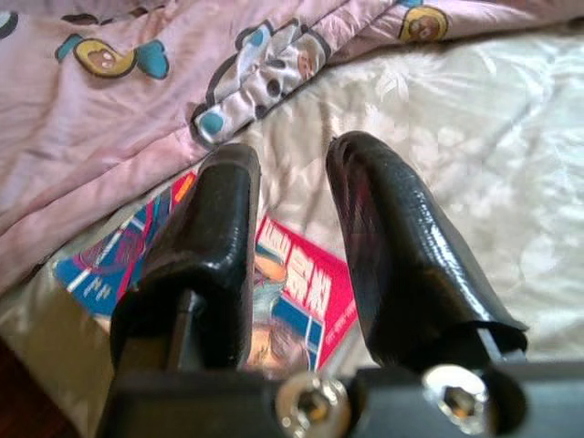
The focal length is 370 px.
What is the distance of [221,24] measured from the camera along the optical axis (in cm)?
47.3

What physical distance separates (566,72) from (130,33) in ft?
1.933

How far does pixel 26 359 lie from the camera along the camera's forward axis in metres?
0.309

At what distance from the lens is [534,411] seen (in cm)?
5.3

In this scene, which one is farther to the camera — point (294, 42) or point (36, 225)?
point (294, 42)

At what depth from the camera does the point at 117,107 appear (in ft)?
1.331

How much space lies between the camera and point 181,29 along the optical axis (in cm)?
46.2

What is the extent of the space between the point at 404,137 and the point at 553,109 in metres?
0.196

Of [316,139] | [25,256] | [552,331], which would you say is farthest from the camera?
[316,139]

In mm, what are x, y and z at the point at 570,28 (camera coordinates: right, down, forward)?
(438, -289, 564)

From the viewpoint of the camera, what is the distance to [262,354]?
9.81 inches

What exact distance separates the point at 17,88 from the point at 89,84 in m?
0.072

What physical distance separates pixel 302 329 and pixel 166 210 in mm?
172

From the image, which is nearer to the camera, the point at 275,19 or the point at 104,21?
the point at 275,19

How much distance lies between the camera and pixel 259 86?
0.437 meters

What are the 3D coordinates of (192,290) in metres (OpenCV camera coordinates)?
(-0.020, 0.016, 0.075)

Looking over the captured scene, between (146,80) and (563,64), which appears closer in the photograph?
(146,80)

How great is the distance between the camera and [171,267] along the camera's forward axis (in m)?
0.074

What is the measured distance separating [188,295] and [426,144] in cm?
38.4

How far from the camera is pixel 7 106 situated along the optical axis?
1.260 feet

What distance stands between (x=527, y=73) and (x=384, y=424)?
58.0 cm

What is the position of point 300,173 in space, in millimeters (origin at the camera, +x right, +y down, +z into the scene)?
(11, -42, 381)

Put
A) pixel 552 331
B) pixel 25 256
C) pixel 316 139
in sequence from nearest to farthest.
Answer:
pixel 552 331 < pixel 25 256 < pixel 316 139
